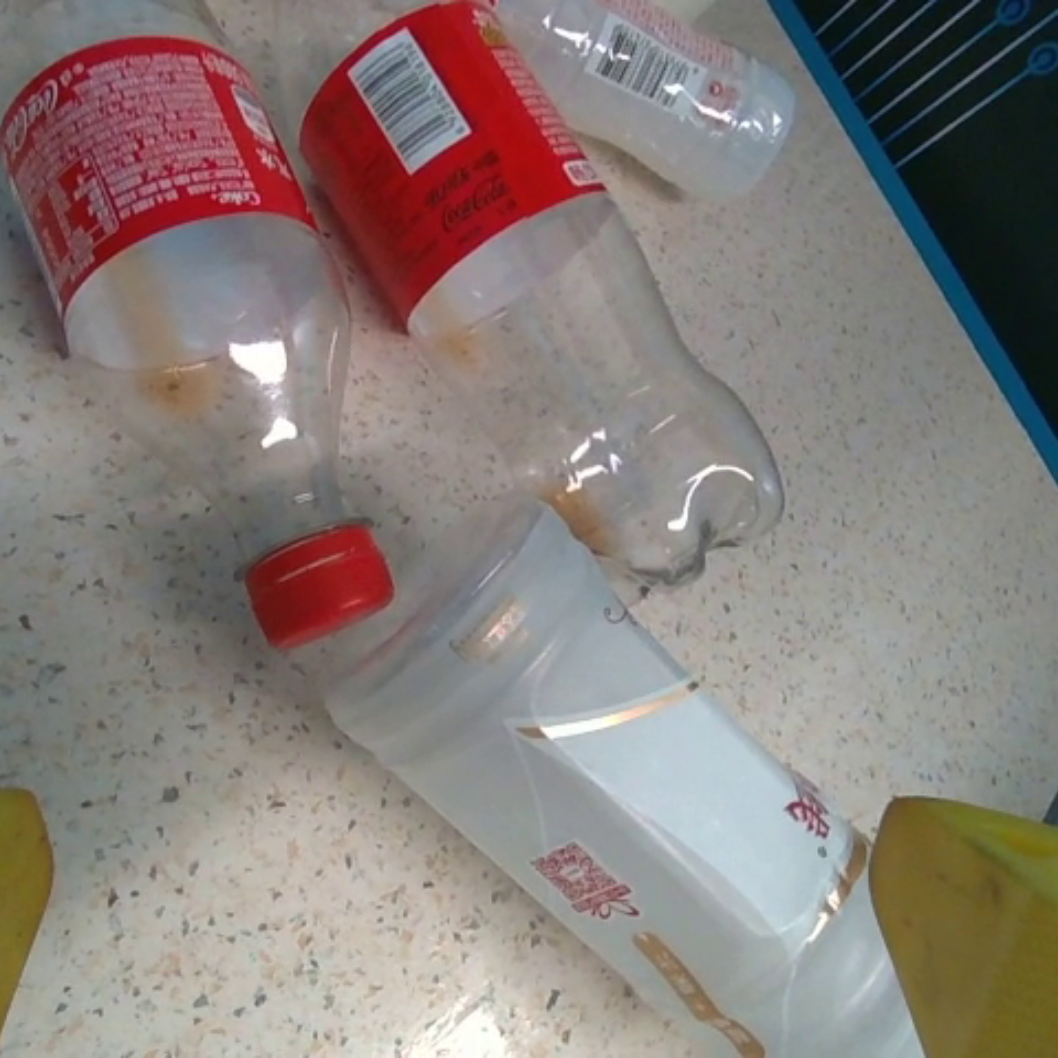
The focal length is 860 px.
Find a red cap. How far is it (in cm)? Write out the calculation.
Location: (318, 587)
Endpoints: (255, 610), (384, 558)
Apparent size = √((384 − 255)² + (610 − 558)²) = 139 px
Actual size ≈ 2.8 cm
Depth = focal length × actual size ÷ apparent size = 860 × 2.8 ÷ 139 = 17.3 cm
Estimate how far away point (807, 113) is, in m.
0.518
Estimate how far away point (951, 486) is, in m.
0.438
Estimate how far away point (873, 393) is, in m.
0.429
